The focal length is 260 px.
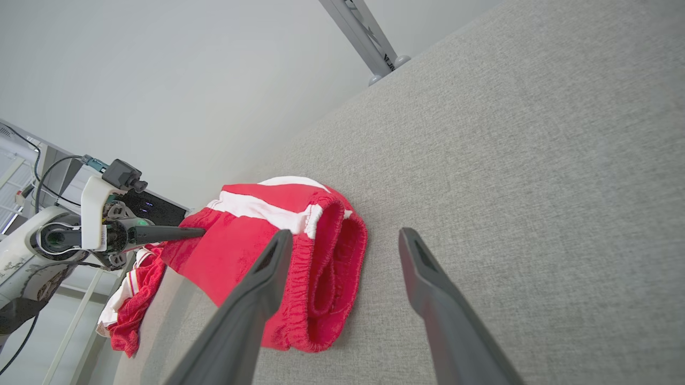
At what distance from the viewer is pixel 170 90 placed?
2.238ft

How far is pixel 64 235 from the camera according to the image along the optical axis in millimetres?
306

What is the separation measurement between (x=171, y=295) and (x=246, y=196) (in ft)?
0.856

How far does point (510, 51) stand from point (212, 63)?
2.116ft

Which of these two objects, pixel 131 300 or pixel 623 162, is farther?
pixel 131 300

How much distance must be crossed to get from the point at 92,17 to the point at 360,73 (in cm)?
60.4

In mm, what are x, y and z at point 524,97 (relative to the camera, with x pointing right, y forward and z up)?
(131, 185, 84)

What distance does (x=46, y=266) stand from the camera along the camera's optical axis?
0.989ft

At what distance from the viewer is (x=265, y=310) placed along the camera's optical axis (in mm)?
79

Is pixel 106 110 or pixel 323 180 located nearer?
pixel 323 180

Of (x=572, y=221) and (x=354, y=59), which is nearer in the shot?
(x=572, y=221)

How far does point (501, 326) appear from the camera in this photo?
0.428 ft

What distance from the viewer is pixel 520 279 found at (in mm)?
134

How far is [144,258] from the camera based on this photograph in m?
0.559

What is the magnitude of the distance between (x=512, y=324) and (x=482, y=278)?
0.026m

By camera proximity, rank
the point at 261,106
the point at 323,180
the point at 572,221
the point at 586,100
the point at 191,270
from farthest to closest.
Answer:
the point at 261,106, the point at 191,270, the point at 323,180, the point at 586,100, the point at 572,221

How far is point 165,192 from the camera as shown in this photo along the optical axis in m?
1.051

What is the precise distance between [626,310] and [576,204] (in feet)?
0.177

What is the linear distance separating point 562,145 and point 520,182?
32mm

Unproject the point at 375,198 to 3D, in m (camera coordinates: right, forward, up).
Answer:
(0.029, 0.229, 0.013)

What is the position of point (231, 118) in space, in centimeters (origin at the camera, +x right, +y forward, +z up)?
(-31.7, 74.9, 27.2)

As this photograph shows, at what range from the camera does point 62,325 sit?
1787 millimetres

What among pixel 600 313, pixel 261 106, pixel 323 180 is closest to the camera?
pixel 600 313
